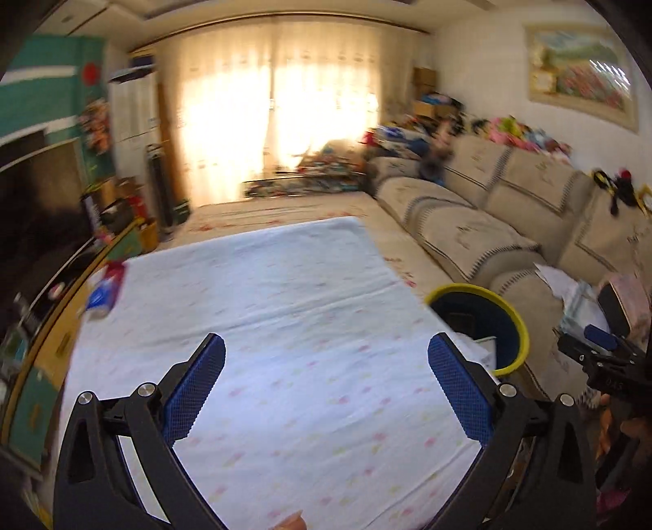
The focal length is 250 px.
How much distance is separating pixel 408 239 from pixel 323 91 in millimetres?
1928

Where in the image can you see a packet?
(104, 292)

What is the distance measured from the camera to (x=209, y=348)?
93 mm

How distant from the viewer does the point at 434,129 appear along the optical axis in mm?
2145

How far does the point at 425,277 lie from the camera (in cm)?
127.9

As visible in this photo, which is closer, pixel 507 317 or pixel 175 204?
pixel 507 317

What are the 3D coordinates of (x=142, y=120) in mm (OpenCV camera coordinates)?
(-1785, -1447, 1639)

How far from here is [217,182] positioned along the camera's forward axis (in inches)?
101.42

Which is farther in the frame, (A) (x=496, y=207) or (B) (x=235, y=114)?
(B) (x=235, y=114)

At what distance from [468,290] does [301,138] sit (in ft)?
8.58

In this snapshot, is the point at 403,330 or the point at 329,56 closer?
the point at 403,330

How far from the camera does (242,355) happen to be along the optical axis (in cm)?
28.2

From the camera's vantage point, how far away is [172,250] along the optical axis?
1.489 feet

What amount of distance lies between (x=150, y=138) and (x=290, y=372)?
2647mm

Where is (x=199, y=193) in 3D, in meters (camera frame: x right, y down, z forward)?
(-1.462, -0.874, 2.577)

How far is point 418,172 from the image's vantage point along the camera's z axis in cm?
202.0

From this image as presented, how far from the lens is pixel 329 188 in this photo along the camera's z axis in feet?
8.21

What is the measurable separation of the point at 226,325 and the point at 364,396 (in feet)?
0.67
